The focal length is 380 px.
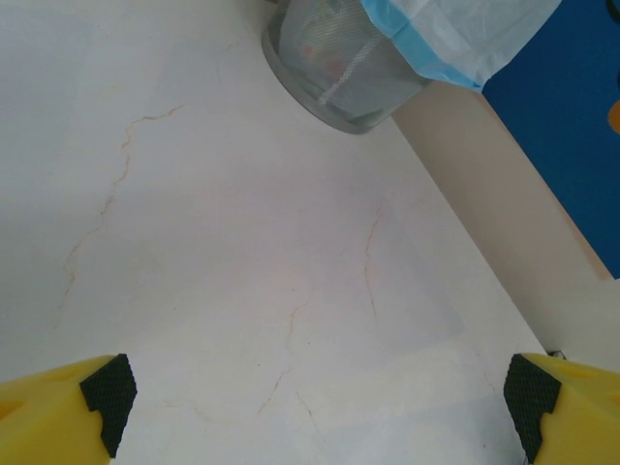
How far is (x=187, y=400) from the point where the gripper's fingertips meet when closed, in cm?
18.0

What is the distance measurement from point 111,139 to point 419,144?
528 millimetres

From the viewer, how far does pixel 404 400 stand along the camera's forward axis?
0.351 meters

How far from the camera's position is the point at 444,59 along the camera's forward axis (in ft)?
1.281

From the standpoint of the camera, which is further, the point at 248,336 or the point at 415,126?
the point at 415,126

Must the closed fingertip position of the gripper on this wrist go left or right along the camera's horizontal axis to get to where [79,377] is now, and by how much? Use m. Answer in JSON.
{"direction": "left", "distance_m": 0.050}

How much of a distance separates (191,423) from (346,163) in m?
0.354

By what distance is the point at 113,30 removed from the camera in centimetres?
35.6

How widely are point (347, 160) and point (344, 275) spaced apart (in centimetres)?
17.8

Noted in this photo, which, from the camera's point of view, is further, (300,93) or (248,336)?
(300,93)

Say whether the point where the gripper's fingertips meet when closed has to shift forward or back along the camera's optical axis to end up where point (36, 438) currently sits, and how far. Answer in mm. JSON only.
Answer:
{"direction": "back", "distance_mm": 28}

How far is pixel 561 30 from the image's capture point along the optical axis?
522 millimetres

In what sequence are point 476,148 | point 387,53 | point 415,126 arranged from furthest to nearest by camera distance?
point 415,126
point 476,148
point 387,53

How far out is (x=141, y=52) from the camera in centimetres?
36.5

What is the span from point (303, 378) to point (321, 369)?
2.0 centimetres

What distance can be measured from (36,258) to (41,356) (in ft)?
0.193

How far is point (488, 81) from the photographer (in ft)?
1.942

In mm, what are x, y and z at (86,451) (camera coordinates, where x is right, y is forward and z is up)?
(-47, 78, -46)

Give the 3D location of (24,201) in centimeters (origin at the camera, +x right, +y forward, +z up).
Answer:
(-18.0, 23.7, 1.9)

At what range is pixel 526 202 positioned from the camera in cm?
59.7

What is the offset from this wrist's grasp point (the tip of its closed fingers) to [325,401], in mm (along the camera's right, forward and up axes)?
(11, 205, -99)

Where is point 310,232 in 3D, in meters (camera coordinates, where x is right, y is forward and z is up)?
(0.000, 0.387, -0.001)

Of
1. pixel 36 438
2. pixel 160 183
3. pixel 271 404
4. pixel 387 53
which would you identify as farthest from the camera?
pixel 387 53

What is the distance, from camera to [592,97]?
51.7 centimetres

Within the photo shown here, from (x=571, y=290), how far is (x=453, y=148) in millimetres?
290

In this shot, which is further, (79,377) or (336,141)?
(336,141)

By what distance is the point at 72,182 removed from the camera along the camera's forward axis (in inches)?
10.30
